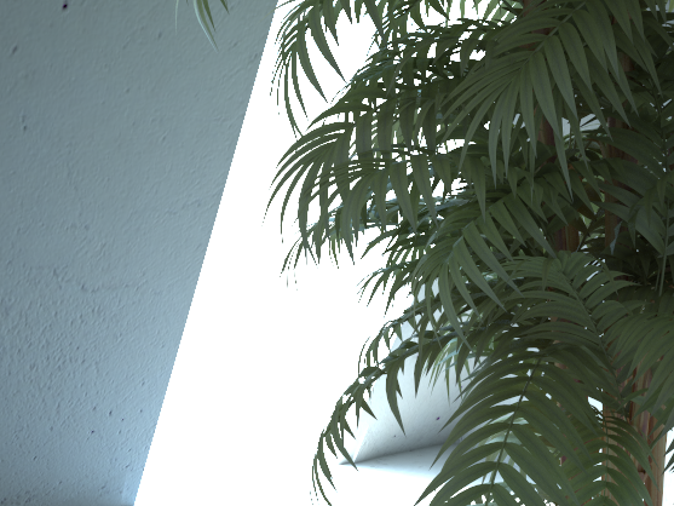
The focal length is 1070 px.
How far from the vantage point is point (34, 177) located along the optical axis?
2.06 m

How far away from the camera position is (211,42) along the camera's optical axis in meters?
2.03

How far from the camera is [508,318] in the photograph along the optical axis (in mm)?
1285

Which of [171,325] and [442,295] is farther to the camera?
[171,325]

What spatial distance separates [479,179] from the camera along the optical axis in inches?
40.1

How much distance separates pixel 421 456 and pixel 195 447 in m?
0.71

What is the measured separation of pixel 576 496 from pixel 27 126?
51.3 inches

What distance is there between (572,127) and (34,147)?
4.18ft

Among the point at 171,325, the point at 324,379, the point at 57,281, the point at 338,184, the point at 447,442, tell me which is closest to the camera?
the point at 338,184

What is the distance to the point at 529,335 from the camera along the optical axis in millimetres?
1164

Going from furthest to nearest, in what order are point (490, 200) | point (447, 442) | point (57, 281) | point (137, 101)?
point (57, 281) > point (137, 101) > point (490, 200) > point (447, 442)

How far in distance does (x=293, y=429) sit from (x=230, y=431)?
8.2 inches

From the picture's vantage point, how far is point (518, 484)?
1021 mm

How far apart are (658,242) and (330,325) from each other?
2.19m

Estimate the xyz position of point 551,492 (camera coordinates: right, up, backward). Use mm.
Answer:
(202, -225, -1008)

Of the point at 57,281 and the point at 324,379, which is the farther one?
the point at 324,379

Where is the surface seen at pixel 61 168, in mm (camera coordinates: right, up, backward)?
(-534, 162, -2074)

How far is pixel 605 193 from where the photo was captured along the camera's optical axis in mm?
1229

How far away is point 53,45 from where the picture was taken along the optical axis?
189 centimetres

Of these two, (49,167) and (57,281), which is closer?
(49,167)

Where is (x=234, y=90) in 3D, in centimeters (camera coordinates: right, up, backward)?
(-20, 32, -213)

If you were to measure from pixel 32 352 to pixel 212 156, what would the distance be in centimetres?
61

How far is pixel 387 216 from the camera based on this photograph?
1.42 meters
